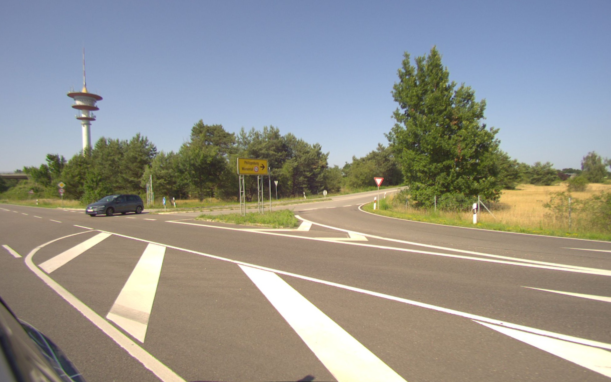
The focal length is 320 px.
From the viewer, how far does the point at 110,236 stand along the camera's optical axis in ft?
38.0

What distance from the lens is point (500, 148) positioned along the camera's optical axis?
19080 millimetres

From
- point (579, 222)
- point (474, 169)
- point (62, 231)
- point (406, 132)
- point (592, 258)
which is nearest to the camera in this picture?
point (592, 258)

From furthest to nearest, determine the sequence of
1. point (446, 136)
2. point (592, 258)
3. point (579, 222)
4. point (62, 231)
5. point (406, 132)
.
point (406, 132)
point (446, 136)
point (62, 231)
point (579, 222)
point (592, 258)

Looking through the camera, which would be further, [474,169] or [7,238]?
[474,169]

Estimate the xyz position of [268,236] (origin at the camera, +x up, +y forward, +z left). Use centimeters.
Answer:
(-158, 1104, 113)

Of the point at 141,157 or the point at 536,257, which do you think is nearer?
the point at 536,257

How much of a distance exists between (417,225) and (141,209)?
2171 centimetres

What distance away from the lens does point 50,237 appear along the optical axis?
11640 mm

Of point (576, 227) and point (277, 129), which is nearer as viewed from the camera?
point (576, 227)

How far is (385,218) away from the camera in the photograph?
18566 mm

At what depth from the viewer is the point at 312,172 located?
2325 inches

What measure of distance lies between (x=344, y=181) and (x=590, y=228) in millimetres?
54825

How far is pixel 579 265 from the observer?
20.6ft

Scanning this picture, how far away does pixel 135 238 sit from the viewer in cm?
1085

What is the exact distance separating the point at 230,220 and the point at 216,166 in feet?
77.3

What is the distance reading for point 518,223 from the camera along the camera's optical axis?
544 inches

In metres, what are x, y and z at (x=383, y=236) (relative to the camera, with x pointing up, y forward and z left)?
(-1.55, 10.79, -2.82)

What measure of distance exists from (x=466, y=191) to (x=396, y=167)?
52717mm

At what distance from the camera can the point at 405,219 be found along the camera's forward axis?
1799cm

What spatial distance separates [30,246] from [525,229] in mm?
16665

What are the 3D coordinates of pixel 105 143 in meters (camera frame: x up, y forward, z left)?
(9.00, 63.39, 38.99)

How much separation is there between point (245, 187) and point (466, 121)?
97.9 ft
